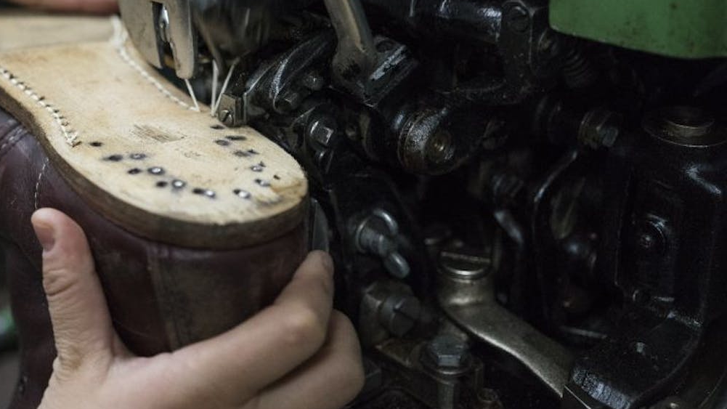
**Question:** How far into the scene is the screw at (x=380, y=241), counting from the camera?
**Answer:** Around 65.3cm.

